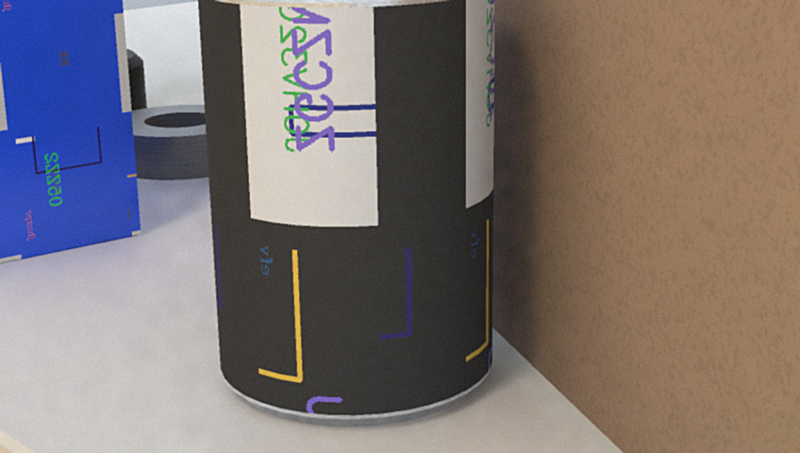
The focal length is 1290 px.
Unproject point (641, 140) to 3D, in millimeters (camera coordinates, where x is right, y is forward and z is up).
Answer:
(53, 284, 19)

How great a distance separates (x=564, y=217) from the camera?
0.327m

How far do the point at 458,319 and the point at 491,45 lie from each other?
0.225 ft

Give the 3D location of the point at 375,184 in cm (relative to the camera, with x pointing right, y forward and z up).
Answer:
(-0.6, 30.2, 1.0)

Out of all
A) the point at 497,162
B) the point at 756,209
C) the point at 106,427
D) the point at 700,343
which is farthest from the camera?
the point at 497,162

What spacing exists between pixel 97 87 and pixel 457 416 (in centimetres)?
19.9

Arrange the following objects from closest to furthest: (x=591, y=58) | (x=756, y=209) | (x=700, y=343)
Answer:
(x=756, y=209), (x=700, y=343), (x=591, y=58)

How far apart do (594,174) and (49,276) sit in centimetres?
21.0

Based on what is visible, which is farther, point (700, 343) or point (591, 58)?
point (591, 58)

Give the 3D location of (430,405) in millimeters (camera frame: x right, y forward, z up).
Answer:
(8, 324, -45)

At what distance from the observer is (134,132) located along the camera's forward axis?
55.5cm

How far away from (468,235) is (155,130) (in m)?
0.270

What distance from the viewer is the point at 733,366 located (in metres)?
0.256

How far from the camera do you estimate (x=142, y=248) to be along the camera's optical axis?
1.520 ft

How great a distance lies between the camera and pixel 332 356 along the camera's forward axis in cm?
31.5

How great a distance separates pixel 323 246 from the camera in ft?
1.005

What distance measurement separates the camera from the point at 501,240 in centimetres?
37.2

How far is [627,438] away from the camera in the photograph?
30.6cm

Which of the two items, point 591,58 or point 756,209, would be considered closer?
point 756,209

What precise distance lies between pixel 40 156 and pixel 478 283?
0.191 metres

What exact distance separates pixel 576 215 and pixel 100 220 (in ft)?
0.693

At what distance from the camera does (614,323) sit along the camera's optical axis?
1.004 ft

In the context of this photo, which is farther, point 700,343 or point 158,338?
point 158,338
